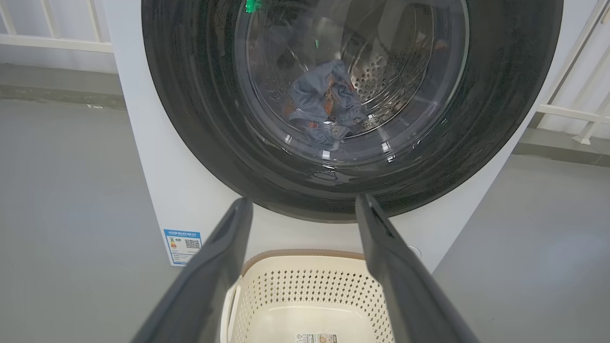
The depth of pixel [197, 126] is 318 millimeters.
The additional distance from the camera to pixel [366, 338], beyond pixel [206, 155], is 142 millimeters.
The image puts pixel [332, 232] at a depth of 484 millimeters.
